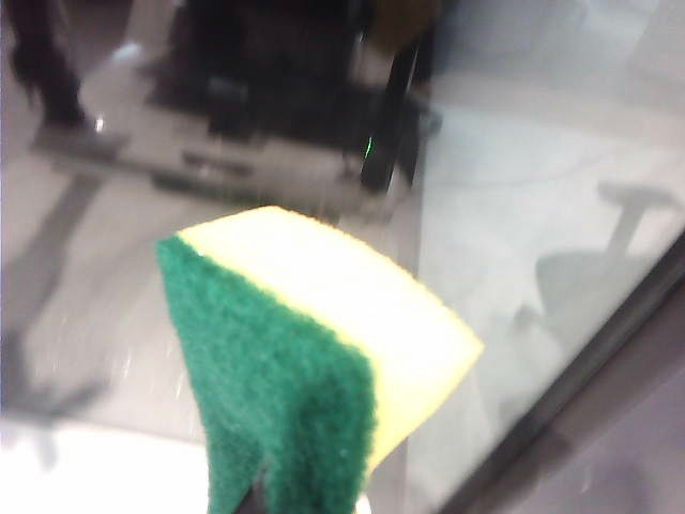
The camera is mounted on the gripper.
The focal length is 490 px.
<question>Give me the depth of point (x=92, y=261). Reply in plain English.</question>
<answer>Point (x=92, y=261) has a depth from the camera of 752 mm.</answer>
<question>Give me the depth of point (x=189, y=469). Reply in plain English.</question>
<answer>Point (x=189, y=469) has a depth from the camera of 569 mm.</answer>
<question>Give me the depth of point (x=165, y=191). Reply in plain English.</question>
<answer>Point (x=165, y=191) has a depth from the camera of 890 mm.</answer>
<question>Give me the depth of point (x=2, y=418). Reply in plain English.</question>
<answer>Point (x=2, y=418) has a depth from the camera of 572 mm.</answer>
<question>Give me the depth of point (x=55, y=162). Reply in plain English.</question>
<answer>Point (x=55, y=162) has a depth from the camera of 895 mm.</answer>
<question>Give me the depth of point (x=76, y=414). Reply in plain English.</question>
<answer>Point (x=76, y=414) has a depth from the camera of 590 mm.</answer>
